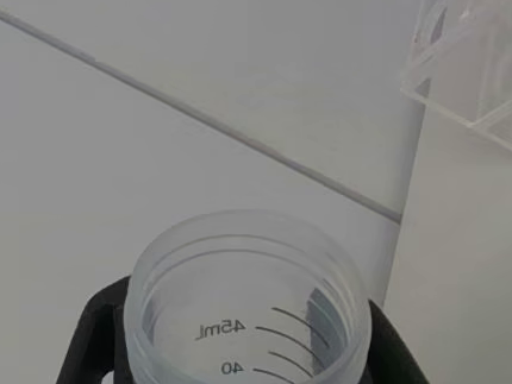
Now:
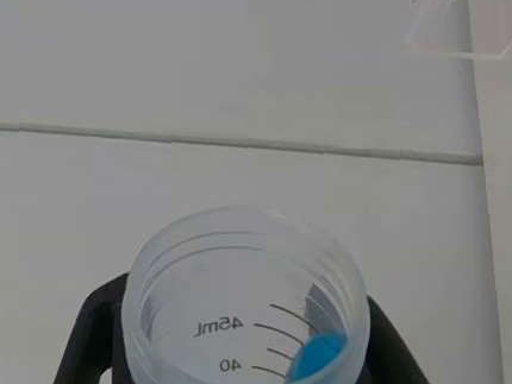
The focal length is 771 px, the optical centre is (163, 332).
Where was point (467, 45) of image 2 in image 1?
[420, 109]
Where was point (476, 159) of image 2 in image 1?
[396, 215]
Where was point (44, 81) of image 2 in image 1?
out of view
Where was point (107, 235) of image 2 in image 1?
[33, 152]
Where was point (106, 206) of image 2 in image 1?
[41, 121]
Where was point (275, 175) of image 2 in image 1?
[216, 157]
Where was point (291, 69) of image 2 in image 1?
[262, 63]
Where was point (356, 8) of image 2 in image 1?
[337, 32]
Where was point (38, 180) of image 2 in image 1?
out of view
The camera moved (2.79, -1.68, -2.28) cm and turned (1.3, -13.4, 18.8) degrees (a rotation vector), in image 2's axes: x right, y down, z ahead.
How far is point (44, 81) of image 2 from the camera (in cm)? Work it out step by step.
In image 1: out of view, so can't triangulate
Depth by eye ~ 40.5 cm
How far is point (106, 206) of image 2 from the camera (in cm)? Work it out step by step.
In image 1: (41, 121)
Lens distortion: small
Corrected for the turn = (41, 121) rotated by (-1.3, 13.4, -18.8) degrees = (162, 164)
Parallax in x = 162 - 106 = 56 px
Pixels from centre = 162 - 163 = -1 px
Depth = (focal length * move right - pixels from centre * move ahead) / parallax = (771 * 2.79 - (-1) * (-2.28)) / 56 = (2151.09 - 2.28) / 56 = 2148.81 / 56 = 38.4 cm
